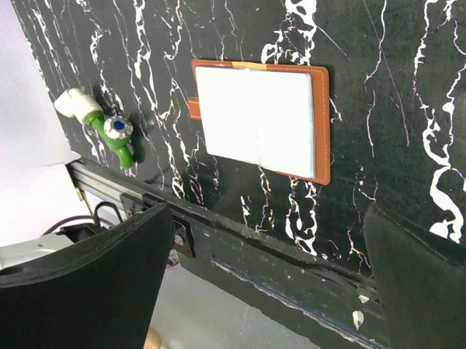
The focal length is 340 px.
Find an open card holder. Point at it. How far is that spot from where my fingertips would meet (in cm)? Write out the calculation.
Where the fingertips would meet: pixel (267, 209), depth ≈ 14.9 cm
Open card holder: pixel (260, 120), depth ≈ 31.1 cm
Ahead = object depth - fingertip depth = 31.1 - 14.9 = 16.2 cm
Right of the fingertips ≈ -0.8 cm
Down from the fingertips ≈ -6.1 cm
Distance = √(ahead² + right² + down²) = √(16.2² + (-0.8)² + (-6.1)²) = 17.3 cm
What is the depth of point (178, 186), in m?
0.483
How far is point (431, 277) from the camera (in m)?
0.085
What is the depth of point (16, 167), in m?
0.665
